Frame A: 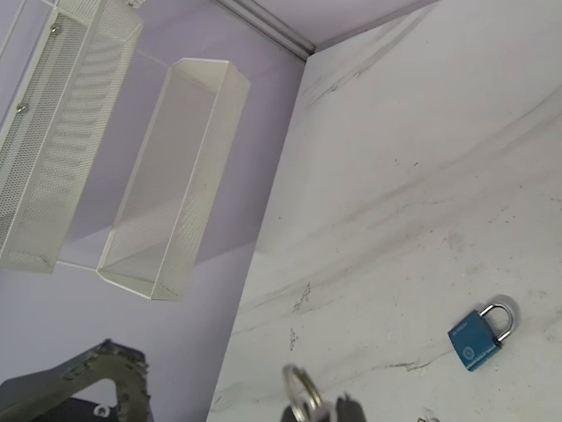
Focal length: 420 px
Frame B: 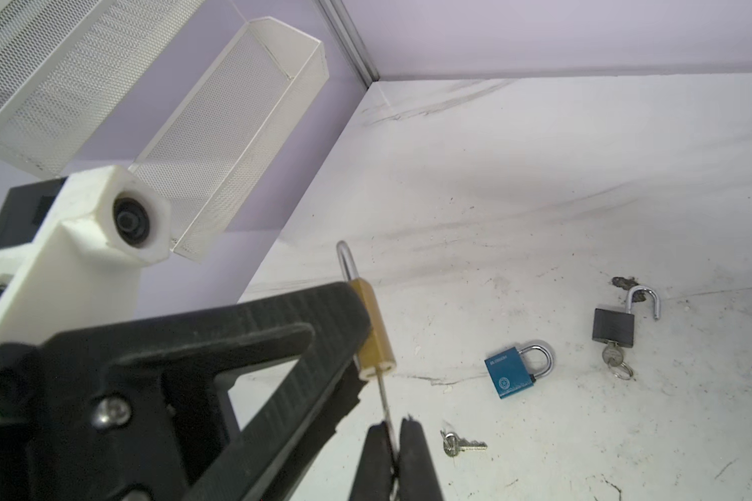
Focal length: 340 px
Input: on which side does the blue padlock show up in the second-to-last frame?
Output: Right
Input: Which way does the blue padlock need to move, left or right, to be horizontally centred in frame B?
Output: Left
